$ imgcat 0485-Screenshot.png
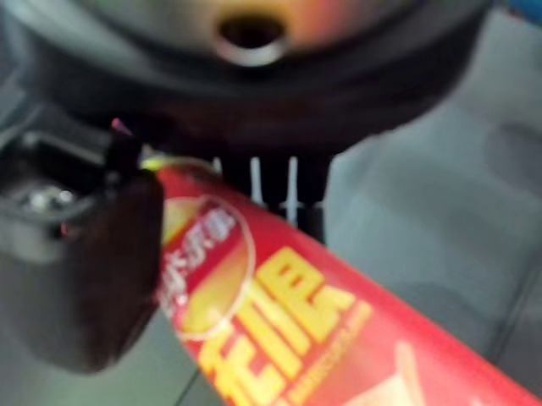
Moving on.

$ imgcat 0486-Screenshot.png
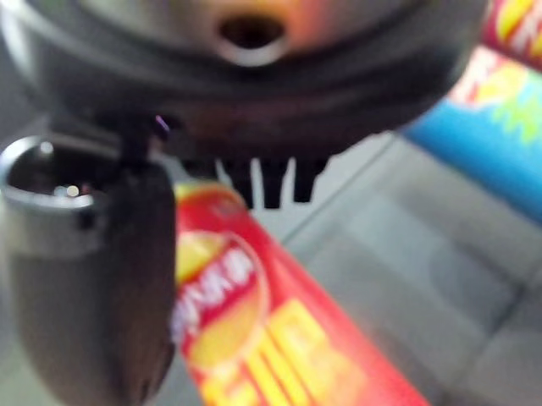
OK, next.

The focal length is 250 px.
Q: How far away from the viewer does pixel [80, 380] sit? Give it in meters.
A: 0.073 metres.
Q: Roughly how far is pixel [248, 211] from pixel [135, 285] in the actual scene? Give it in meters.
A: 0.059 metres.
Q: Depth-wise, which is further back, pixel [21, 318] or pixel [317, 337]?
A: Pixel [317, 337].
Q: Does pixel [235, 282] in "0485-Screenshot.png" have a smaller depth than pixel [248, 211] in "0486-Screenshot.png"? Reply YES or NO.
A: YES.
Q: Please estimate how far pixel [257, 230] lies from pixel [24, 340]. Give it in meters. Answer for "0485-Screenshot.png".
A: 0.066 metres.
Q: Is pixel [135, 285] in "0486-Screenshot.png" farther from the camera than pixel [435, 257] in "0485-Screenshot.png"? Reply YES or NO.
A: NO.
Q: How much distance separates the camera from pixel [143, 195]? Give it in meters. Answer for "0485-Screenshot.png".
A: 0.062 metres.
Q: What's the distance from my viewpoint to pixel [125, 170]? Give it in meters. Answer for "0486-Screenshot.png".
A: 0.061 metres.
